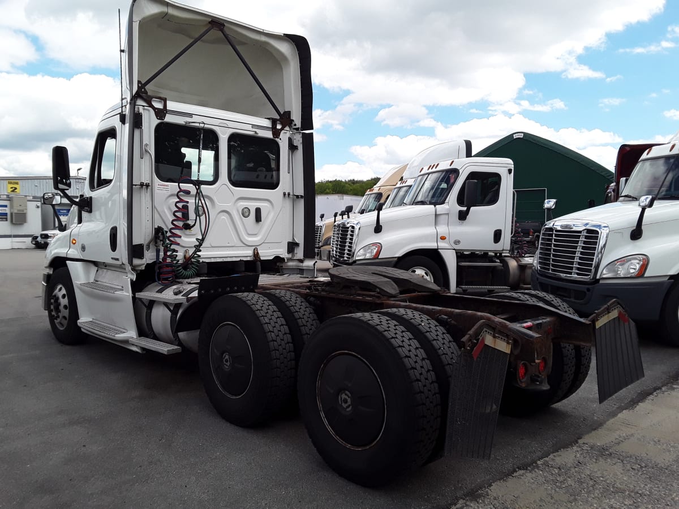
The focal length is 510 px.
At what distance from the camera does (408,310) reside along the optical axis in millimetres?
3369

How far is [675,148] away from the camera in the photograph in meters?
7.45

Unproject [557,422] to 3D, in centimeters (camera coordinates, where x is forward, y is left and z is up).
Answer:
(410, -174, -135)

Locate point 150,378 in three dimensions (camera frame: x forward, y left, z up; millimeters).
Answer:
(5410, 1999, -1306)

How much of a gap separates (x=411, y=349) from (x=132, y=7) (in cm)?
427

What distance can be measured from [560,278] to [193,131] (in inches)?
202

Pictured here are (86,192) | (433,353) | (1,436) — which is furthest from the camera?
(86,192)

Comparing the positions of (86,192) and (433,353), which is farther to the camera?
(86,192)

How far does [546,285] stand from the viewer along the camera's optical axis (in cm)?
728

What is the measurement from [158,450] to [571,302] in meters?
5.39

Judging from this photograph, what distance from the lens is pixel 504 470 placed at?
3307 millimetres

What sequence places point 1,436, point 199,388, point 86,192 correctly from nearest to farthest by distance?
point 1,436
point 199,388
point 86,192

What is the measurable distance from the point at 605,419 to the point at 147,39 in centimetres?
580

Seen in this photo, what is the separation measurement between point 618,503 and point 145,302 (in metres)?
4.34

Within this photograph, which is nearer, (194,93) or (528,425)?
(528,425)

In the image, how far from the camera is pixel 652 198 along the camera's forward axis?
6.50m

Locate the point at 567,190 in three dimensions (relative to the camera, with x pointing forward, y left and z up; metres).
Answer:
(15.90, -7.09, 1.98)

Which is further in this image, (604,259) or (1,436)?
(604,259)

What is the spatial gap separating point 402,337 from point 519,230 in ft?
33.3

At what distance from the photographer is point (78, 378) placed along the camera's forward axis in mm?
5379

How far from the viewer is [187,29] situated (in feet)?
18.6

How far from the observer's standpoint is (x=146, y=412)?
4.40 m

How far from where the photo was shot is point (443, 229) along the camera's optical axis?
8742mm
